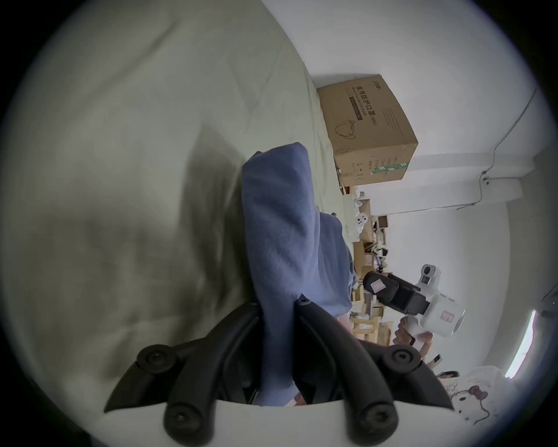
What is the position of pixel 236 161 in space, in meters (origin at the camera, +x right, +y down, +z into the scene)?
(-0.033, -0.048, 0.119)

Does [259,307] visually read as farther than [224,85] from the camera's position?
No

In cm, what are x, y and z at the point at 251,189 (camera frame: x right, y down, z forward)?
(-1.6, -2.1, 9.5)

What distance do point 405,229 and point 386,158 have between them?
8.024ft

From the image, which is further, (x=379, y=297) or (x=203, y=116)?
(x=379, y=297)

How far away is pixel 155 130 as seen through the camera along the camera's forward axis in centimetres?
5.9

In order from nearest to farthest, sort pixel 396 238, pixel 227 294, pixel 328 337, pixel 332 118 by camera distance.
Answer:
pixel 328 337
pixel 227 294
pixel 332 118
pixel 396 238

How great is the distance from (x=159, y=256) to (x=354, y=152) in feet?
3.01

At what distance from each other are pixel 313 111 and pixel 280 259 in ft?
1.93

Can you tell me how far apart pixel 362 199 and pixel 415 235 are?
170.1 cm

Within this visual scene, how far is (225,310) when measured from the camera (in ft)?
0.31

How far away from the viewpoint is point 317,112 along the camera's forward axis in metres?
0.57

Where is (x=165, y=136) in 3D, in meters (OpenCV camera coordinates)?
(-0.060, -0.047, 0.066)

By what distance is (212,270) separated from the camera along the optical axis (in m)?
0.09

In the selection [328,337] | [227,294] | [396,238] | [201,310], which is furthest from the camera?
[396,238]

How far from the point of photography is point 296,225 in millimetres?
93

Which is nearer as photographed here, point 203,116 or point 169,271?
point 169,271

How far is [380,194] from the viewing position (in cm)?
258.7

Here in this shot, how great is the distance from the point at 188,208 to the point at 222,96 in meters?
0.10

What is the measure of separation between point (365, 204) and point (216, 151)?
1.93 m

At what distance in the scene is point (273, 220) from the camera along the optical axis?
3.67 inches

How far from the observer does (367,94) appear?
72.4cm

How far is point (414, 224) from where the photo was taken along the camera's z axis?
238.4cm
